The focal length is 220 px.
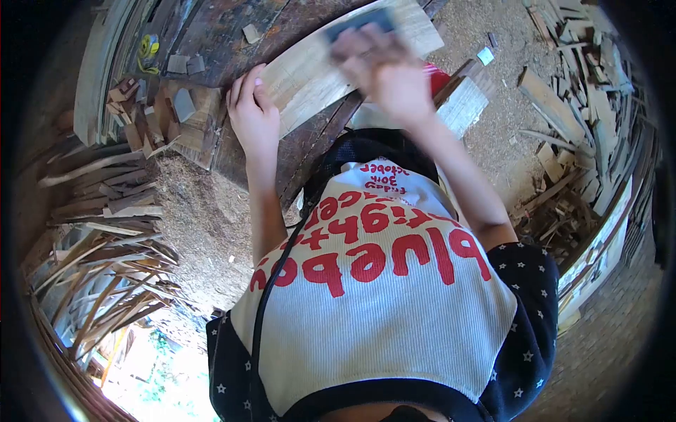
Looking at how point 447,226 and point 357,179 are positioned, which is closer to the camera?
point 447,226

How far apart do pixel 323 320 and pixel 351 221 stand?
8.9 centimetres

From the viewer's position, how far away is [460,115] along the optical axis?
55.7cm

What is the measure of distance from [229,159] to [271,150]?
5.37 inches

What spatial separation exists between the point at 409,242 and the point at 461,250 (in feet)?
0.142

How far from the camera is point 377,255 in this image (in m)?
0.160

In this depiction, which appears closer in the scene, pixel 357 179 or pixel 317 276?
pixel 317 276

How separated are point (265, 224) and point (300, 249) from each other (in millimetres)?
137

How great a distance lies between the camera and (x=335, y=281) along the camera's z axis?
0.513 ft

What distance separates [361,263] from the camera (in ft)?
0.523

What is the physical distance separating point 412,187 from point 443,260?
173 mm

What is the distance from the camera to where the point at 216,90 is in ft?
0.843

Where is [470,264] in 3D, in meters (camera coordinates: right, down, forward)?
(0.098, 0.038, 0.141)

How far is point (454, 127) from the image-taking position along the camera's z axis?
1.899ft

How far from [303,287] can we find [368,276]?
0.051 metres

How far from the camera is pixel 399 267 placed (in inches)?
5.95

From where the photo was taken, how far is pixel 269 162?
0.265 m

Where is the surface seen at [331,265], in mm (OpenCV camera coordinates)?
(-7, 40, 164)

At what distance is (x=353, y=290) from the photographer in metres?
0.152

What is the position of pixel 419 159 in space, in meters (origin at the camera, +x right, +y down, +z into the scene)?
(0.137, -0.096, 0.351)
